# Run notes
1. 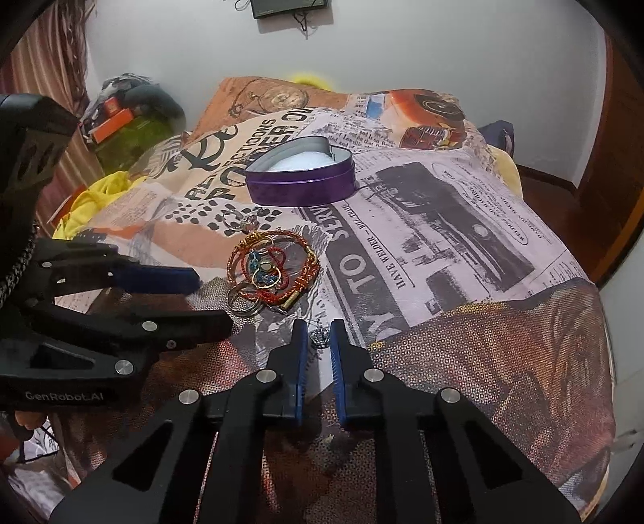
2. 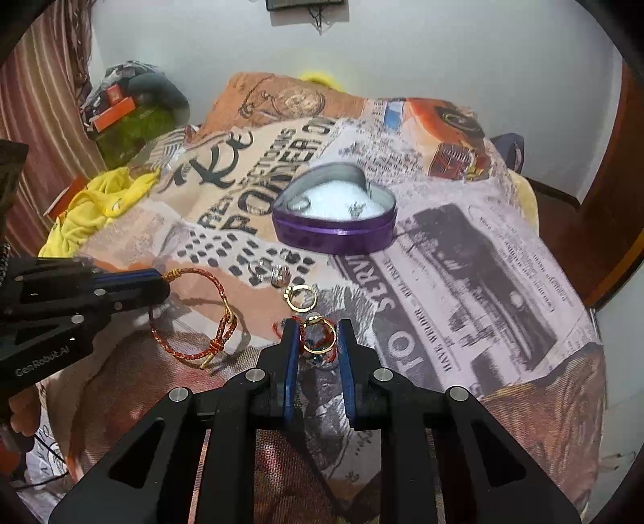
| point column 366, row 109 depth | 0.588 metres. |
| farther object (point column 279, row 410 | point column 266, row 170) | Point column 266, row 170. |
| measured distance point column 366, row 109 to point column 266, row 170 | 0.486 metres. |
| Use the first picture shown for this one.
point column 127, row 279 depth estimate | 0.120 metres. |
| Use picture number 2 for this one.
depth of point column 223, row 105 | 0.537 metres. |
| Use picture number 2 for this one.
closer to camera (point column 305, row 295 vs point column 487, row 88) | Point column 305, row 295. |
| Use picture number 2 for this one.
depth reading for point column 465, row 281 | 0.160 metres. |
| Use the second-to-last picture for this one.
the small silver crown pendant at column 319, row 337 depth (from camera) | 0.123 metres. |
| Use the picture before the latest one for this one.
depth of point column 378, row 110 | 0.562 metres. |
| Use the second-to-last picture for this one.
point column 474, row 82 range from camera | 0.880 metres. |
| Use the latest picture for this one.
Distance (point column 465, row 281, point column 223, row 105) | 0.684 metres. |
